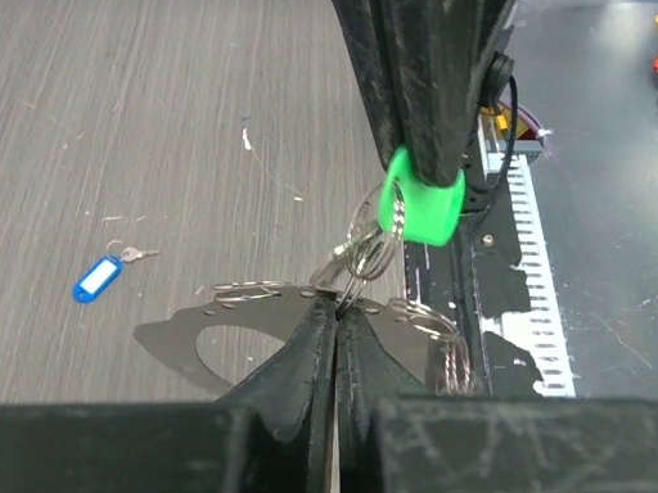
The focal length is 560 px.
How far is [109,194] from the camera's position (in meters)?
0.53

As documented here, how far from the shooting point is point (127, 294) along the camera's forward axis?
0.47 m

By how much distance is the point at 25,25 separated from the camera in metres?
0.65

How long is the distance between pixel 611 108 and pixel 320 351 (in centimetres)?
59.0

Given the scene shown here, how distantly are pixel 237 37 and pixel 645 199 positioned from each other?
0.47 meters

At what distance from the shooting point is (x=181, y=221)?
1.679ft

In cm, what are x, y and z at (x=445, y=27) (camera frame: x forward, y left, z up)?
(10.7, -2.3, 4.3)

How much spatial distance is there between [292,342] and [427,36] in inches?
2.54

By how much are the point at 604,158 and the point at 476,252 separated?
18.2 centimetres

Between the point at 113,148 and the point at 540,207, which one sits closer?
the point at 540,207

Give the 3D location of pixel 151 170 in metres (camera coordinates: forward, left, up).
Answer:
(0.541, 0.172, 0.074)

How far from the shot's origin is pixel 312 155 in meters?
0.55

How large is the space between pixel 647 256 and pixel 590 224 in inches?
2.19

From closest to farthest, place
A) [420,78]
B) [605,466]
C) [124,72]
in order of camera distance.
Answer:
[605,466] → [420,78] → [124,72]

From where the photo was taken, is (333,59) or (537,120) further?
(333,59)

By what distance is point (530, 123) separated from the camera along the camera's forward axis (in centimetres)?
56.5

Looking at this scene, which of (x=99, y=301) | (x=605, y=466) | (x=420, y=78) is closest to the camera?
(x=605, y=466)

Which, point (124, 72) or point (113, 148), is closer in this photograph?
point (113, 148)

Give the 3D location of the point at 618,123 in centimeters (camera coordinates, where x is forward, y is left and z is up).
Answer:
(57.2, -30.4, 12.9)

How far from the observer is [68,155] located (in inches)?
21.68

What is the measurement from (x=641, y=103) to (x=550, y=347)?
12.45 inches

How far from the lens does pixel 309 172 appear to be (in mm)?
540

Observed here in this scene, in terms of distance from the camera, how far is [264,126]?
56.9 cm
